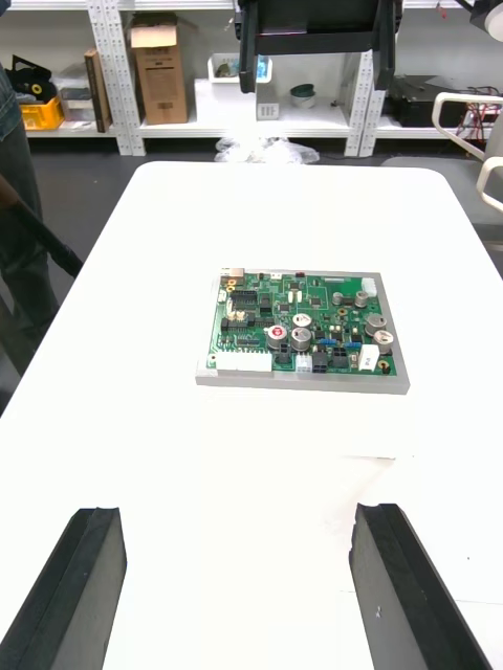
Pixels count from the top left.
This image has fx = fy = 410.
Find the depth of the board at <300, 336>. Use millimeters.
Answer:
394 mm.
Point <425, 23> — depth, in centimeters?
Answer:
252.9 cm.
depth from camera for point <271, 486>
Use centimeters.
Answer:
45.6 cm.
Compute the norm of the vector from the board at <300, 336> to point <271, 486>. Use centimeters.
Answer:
18.0 cm.
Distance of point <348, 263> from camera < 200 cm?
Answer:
Yes.
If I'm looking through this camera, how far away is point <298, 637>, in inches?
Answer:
14.2 in.
